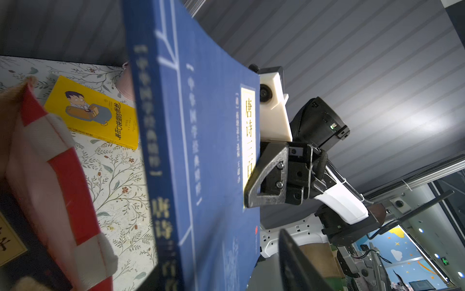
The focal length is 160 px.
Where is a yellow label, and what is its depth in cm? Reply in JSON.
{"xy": [247, 94], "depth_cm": 12.0}
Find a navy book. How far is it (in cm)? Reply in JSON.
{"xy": [197, 99], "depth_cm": 6.2}
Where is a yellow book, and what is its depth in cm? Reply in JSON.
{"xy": [94, 115], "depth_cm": 45.0}
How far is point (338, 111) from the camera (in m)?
0.628
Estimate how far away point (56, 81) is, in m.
0.430
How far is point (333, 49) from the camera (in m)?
0.573
